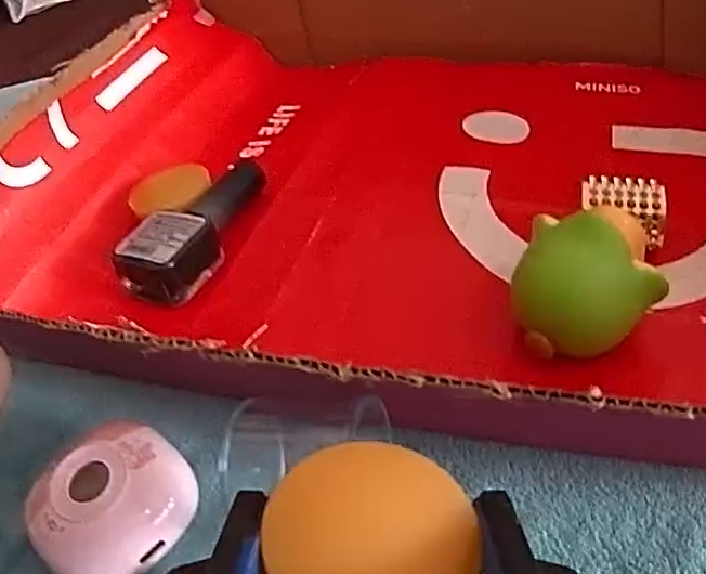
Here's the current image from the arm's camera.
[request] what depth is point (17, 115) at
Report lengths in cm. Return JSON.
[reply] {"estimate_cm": 27.9}
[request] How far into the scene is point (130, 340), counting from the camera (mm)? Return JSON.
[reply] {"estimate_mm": 180}
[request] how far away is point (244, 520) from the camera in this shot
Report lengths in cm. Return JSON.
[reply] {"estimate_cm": 10.6}
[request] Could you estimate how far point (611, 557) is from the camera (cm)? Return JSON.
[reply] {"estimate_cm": 14.9}
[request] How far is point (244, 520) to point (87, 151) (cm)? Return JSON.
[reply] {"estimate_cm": 26.3}
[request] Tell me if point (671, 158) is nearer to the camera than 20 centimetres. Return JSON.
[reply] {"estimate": false}
